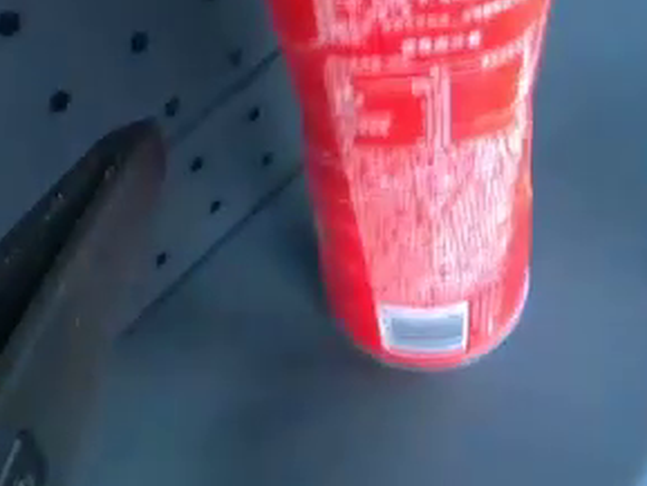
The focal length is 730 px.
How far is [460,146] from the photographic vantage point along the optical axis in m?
0.155

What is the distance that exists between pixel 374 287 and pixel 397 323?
15mm

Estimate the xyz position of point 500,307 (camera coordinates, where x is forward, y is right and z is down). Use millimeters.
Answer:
(210, 51, 19)

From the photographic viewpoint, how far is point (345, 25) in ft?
0.432

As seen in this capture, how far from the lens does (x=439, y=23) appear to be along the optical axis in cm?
12.8

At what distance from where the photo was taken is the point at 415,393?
23.3 cm

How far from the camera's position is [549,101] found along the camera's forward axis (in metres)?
0.290

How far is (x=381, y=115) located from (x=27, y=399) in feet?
0.290

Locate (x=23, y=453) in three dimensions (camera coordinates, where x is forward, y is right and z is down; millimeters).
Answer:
(83, -32, 22)

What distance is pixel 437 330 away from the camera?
8.15 inches

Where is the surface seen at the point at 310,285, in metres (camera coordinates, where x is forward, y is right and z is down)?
(0.255, -0.004, 0.014)

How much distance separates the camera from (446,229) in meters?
0.176

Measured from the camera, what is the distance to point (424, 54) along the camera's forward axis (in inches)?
5.27

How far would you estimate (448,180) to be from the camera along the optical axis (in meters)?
0.163
